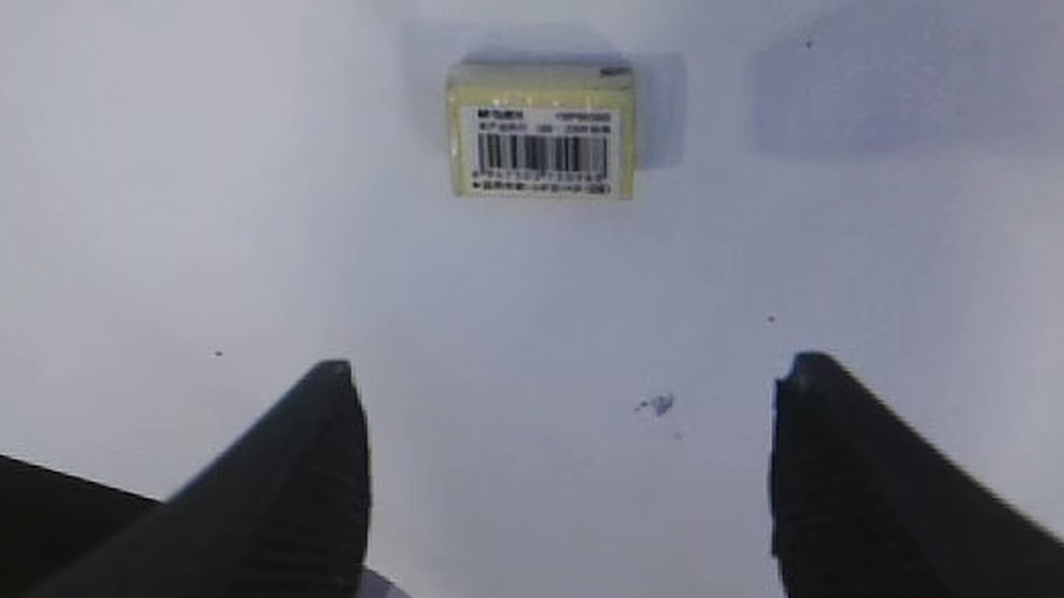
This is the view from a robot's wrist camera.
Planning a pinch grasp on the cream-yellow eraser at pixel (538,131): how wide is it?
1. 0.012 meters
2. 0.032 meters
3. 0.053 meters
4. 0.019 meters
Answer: 2
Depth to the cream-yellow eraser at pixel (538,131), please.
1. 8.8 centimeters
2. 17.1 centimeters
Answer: 2
